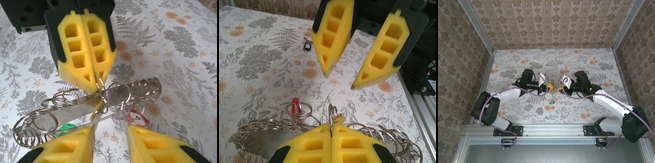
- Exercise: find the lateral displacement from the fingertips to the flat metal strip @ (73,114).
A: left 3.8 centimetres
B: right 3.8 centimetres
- A
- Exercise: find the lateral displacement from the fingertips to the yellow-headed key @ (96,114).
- Left 1.3 centimetres
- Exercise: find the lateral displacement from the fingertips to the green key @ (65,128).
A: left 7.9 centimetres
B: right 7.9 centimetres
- A
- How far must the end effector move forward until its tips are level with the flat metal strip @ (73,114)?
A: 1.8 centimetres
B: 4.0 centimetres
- B
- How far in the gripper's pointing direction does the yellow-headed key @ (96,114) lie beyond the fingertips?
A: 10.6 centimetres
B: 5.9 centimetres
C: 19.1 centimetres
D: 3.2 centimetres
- D
